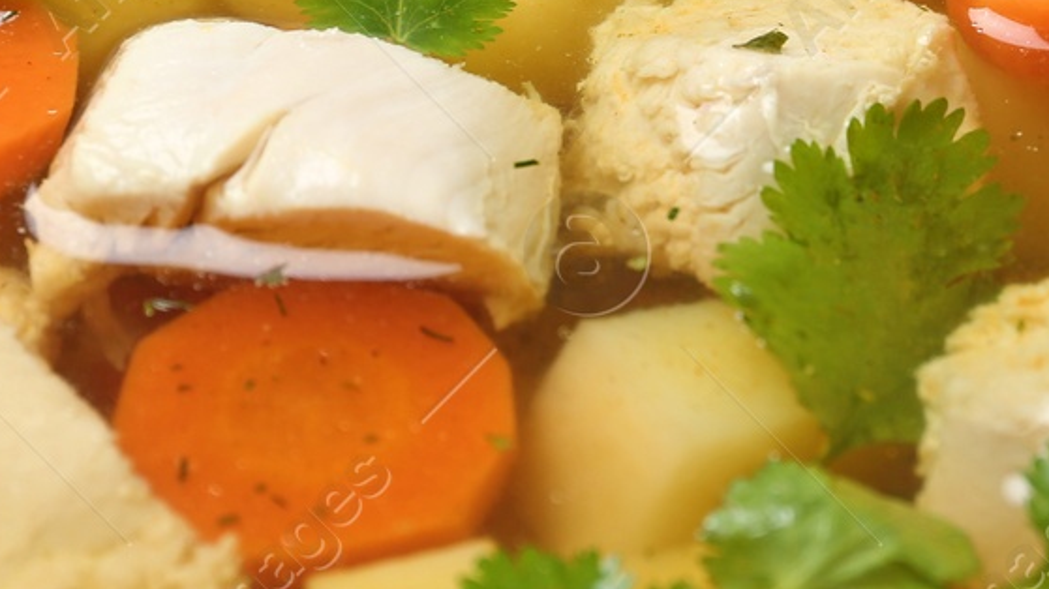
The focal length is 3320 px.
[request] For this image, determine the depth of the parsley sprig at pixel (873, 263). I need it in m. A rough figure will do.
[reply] 0.22m
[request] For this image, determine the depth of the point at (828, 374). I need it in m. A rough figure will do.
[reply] 0.21m
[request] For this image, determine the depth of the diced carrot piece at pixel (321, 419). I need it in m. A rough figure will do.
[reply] 0.21m
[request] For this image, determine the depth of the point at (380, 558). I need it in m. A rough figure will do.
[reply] 0.21m
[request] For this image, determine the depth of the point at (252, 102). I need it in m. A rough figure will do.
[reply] 0.22m
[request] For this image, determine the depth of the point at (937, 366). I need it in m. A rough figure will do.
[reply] 0.21m
